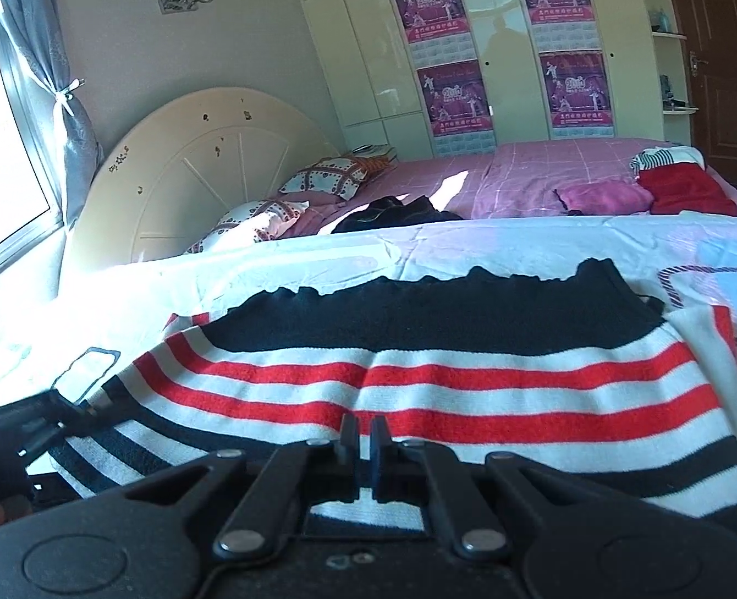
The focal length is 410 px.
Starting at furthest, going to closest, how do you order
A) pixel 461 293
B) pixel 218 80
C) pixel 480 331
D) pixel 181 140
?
pixel 218 80
pixel 181 140
pixel 461 293
pixel 480 331

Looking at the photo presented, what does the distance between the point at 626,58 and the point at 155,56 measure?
2384 millimetres

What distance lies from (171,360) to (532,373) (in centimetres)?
28.4

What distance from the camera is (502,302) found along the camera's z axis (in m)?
0.298

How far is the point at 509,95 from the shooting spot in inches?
83.83

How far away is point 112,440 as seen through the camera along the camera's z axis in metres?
0.256

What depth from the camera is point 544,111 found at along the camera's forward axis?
210.0 centimetres

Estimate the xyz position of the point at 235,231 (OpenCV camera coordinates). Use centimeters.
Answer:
(-43.6, -22.9, 130.2)

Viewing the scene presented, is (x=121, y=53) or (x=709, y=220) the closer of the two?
(x=709, y=220)

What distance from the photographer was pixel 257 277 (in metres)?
0.500

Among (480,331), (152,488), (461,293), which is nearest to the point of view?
(152,488)

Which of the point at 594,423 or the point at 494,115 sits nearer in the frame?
the point at 594,423

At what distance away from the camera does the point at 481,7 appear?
1.865 meters

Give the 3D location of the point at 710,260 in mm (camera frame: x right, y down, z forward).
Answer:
(307, -42, 275)

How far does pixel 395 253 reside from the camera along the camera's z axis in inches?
17.34

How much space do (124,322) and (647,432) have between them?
608 mm

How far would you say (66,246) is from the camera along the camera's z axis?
1029 millimetres

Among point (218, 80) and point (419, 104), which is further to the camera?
point (419, 104)

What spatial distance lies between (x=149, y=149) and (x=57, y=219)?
424mm

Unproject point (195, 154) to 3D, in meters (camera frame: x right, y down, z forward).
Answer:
(-0.690, -0.594, 1.489)

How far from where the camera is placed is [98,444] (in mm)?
252

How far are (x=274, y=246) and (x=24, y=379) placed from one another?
0.452 metres

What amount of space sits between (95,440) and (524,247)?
0.414 metres
